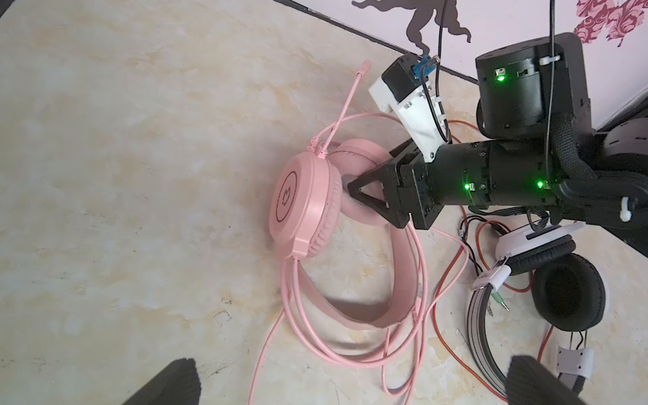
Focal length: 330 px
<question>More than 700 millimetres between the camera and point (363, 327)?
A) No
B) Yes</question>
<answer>A</answer>
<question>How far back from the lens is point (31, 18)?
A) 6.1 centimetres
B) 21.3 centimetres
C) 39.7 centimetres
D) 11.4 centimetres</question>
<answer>C</answer>
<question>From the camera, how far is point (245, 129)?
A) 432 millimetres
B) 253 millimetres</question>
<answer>A</answer>
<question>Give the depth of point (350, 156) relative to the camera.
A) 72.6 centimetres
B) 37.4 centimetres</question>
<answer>B</answer>
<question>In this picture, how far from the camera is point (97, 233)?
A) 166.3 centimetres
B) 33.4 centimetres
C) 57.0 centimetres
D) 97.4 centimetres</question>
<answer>B</answer>
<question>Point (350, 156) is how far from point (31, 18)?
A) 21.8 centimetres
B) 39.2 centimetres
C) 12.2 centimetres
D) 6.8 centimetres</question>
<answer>B</answer>
